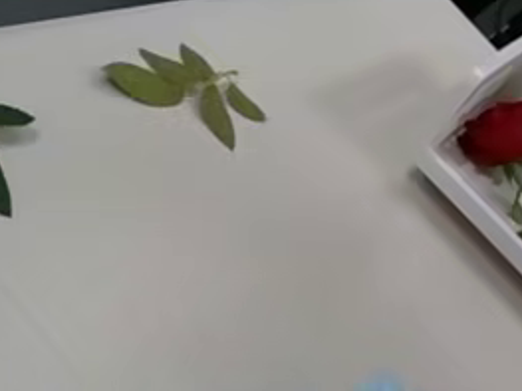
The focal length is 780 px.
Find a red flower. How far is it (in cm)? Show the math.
Location: (513, 131)
Endpoints: (506, 102), (518, 162)
Size in pixels = sqrt((518 - 506)^2 + (162 - 102)^2) = 61 px
Physical size: about 6.9 cm
Distance from the camera = focal length * physical size / size in pixels = 780 * 6.9 / 61 = 88.2 cm
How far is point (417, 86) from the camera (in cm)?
93.1
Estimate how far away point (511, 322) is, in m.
0.748
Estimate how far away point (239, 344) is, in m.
0.537
